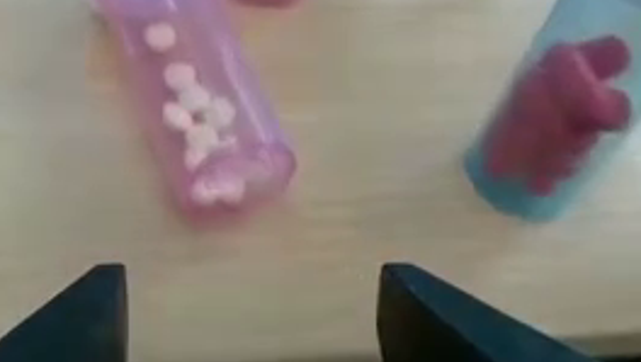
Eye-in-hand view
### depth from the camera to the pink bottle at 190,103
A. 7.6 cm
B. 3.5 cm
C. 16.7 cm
C. 16.7 cm

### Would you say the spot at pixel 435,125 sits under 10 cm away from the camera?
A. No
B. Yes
A. No

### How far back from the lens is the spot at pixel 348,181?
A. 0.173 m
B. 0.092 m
A. 0.173 m

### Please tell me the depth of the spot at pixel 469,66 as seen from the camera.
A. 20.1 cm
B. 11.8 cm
A. 20.1 cm

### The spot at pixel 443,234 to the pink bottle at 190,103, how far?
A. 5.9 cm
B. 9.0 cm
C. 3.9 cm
A. 5.9 cm

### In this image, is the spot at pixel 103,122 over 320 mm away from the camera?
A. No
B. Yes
A. No

